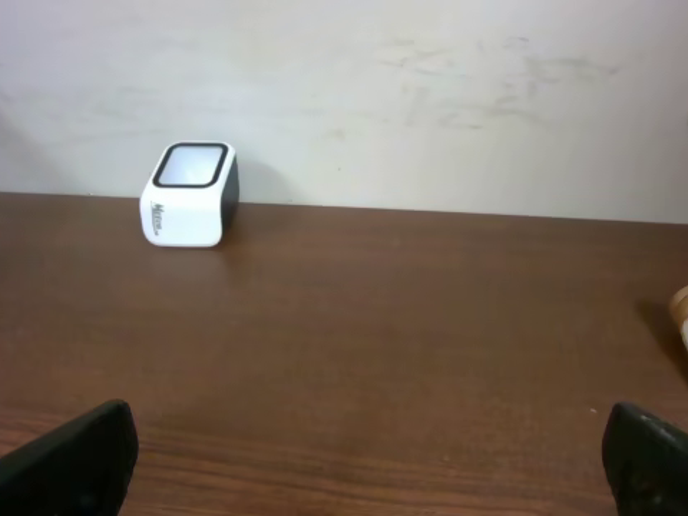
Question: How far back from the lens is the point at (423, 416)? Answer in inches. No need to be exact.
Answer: approximately 12 in

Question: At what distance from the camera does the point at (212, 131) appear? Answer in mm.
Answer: approximately 594 mm

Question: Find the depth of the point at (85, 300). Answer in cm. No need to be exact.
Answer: approximately 44 cm

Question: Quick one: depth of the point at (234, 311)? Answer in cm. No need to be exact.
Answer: approximately 42 cm

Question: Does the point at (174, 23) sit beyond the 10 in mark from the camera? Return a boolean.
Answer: true

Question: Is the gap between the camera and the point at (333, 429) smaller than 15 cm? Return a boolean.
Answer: false

